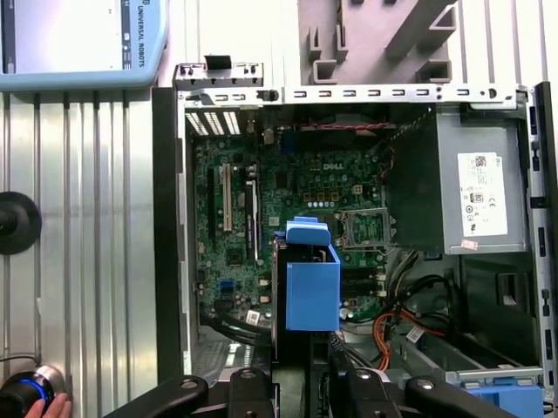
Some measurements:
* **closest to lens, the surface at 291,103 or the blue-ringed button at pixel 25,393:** surface at 291,103
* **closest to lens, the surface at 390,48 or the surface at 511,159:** surface at 511,159
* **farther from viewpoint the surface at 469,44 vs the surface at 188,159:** surface at 469,44
